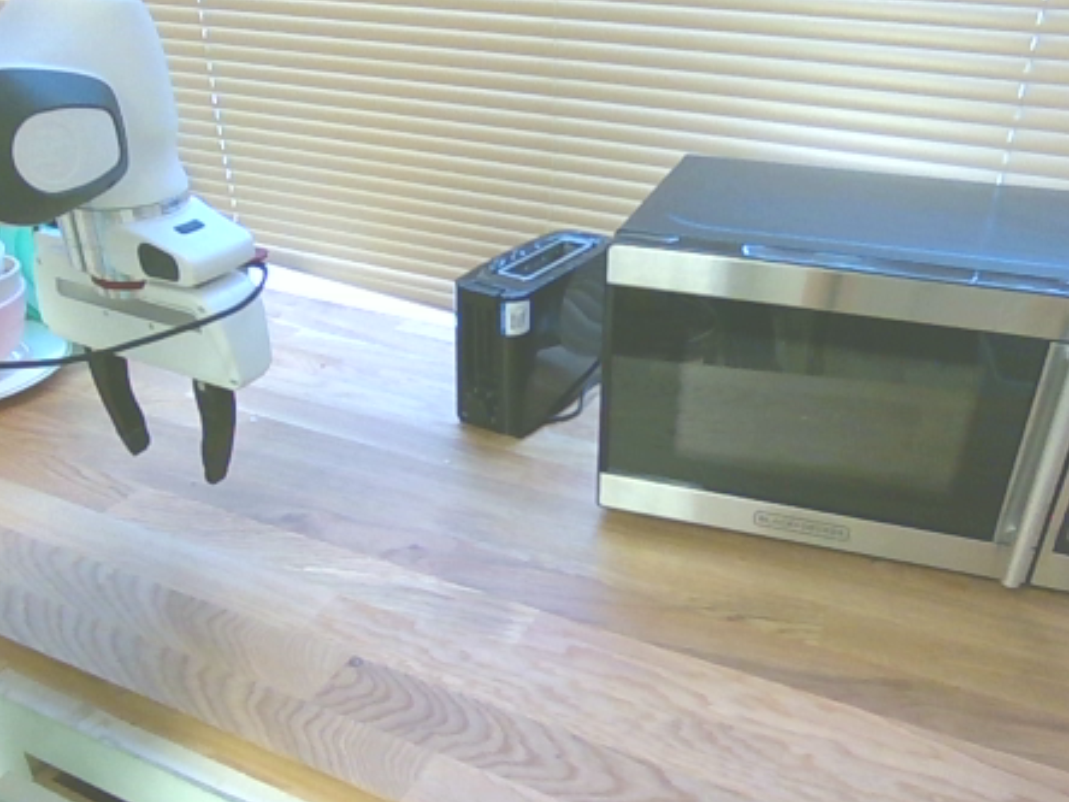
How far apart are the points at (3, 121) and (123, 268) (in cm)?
13.4
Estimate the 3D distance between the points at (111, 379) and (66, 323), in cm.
5.1
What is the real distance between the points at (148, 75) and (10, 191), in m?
0.123
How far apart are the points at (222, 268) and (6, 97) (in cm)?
15.8
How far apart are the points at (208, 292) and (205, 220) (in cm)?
5.8
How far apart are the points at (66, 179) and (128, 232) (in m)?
0.074
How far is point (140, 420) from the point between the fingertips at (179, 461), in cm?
4.7
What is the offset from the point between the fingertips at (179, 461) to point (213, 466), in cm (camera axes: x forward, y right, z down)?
-3.6, 4.0, 0.3
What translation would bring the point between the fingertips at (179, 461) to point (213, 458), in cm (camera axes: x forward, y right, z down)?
-4.0, 4.1, -0.2
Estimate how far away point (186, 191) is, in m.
0.649
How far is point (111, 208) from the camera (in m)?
0.614
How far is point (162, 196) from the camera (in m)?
0.625
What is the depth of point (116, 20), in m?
0.567
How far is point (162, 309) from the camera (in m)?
0.662
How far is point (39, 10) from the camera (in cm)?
54.3
